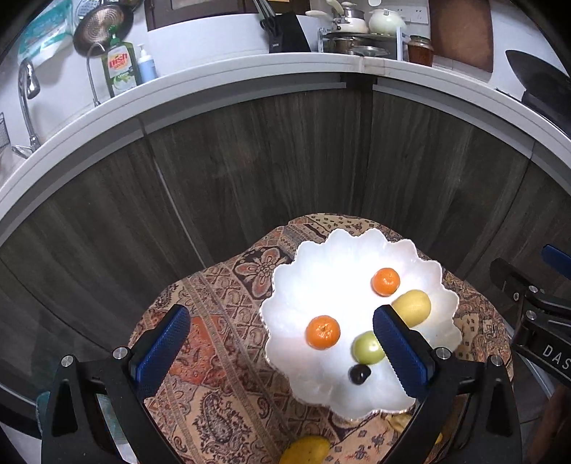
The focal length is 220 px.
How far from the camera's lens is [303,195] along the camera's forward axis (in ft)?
1.692

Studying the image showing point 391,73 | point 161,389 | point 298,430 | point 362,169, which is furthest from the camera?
point 362,169

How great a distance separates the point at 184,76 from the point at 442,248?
0.575 meters

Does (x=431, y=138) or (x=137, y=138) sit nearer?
(x=137, y=138)

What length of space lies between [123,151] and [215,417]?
1.307 feet

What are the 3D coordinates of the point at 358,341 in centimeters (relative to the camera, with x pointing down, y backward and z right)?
(13.9, -24.9, 9.5)

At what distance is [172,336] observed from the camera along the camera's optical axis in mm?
82

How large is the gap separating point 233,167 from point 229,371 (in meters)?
0.333

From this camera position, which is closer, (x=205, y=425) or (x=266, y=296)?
(x=205, y=425)

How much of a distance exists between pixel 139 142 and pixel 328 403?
0.422 metres

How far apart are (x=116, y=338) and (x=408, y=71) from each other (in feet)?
2.907

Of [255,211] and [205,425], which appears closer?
[205,425]

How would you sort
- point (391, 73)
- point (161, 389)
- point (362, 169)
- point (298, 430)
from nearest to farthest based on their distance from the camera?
1. point (298, 430)
2. point (161, 389)
3. point (391, 73)
4. point (362, 169)

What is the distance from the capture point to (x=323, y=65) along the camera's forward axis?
32.0 centimetres

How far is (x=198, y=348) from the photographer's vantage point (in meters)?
0.292

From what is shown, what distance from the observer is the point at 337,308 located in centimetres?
32.8

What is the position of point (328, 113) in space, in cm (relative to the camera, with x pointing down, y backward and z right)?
(-24.9, -41.6, 9.0)

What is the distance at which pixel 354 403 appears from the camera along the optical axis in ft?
0.651

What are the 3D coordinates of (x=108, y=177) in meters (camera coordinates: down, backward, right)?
(-0.086, -0.251, -0.267)

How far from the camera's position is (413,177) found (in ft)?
1.342

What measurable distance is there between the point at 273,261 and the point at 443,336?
0.319 meters

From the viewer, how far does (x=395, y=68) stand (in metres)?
0.296

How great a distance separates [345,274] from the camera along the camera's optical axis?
35.6 cm
